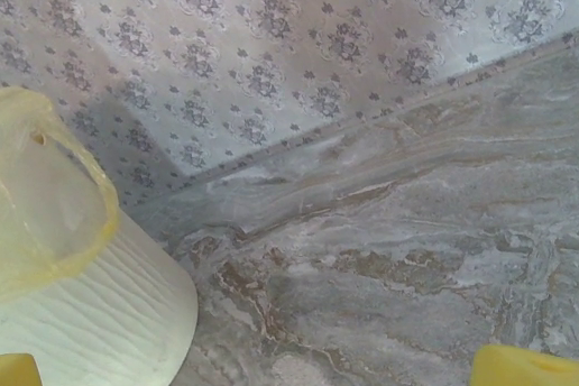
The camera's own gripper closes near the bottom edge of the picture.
The axial distance from the jaws to the translucent yellowish bag at x=3, y=209 is 0.203 meters.
Seen from the wrist camera, the translucent yellowish bag at x=3, y=209 is offset from the fingertips by 0.171 meters left.
